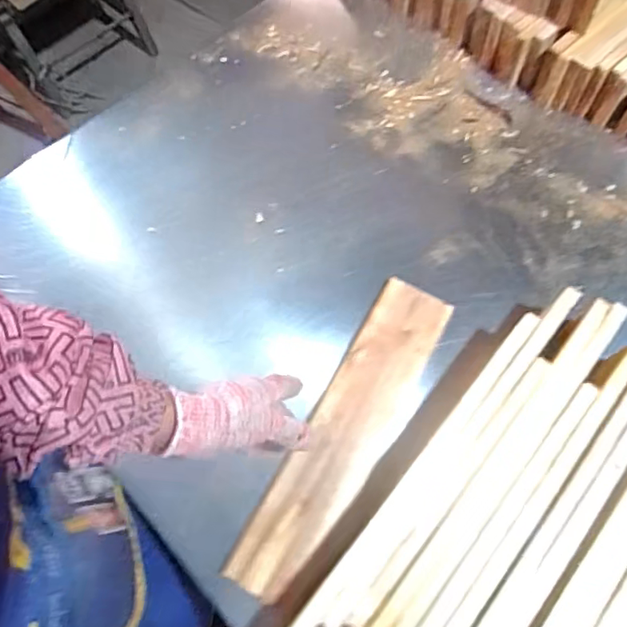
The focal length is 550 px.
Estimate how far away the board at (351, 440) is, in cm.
58.1
